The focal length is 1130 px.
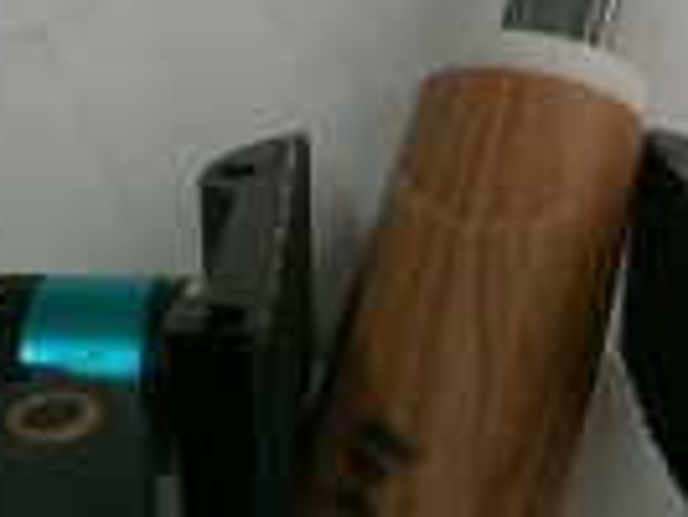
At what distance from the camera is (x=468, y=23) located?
0.398ft

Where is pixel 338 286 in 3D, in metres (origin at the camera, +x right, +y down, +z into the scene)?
(0.000, 0.002, 0.104)

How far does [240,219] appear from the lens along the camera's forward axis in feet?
0.27

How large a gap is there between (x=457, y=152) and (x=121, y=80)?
48 millimetres

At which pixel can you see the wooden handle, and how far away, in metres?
(462, 421), 0.078 metres

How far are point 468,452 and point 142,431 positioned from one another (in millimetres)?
24

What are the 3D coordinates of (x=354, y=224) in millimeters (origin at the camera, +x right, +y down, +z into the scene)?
(1, -4, 115)

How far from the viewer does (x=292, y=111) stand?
0.12m

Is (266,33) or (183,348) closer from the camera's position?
(183,348)

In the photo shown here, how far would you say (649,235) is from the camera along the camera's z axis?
0.09 metres

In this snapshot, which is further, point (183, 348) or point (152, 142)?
point (152, 142)

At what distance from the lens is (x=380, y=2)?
4.81 inches

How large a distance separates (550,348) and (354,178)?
41 mm

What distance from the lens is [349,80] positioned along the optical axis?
0.12m

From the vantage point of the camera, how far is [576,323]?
8.3cm

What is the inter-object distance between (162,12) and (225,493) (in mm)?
67

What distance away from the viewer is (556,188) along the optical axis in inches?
3.27
